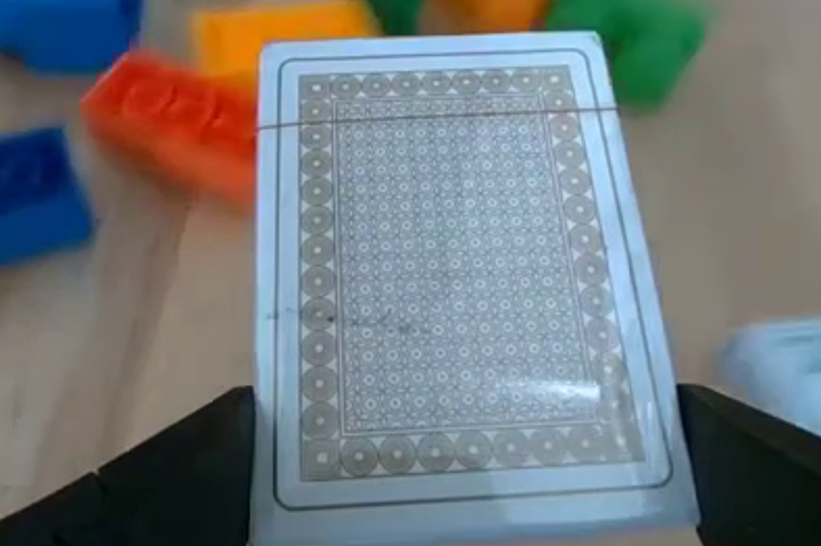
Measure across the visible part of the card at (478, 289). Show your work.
Real size ≈ 6.3 cm
Edge pixels: (259, 297), (652, 283)
Size in pixels = sqrt((652 - 259)^2 + (297 - 283)^2) = 393 px
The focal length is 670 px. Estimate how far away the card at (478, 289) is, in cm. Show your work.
Depth = focal length * real size / size in pixels = 670 * 6.3 / 393 = 10.7 cm
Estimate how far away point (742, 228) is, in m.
0.249
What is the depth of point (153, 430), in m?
0.185
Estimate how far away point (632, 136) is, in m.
0.267
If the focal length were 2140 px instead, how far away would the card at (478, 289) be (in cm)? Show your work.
Depth = focal length * real size / size in pixels = 2140 * 6.3 / 393 = 34.3 cm
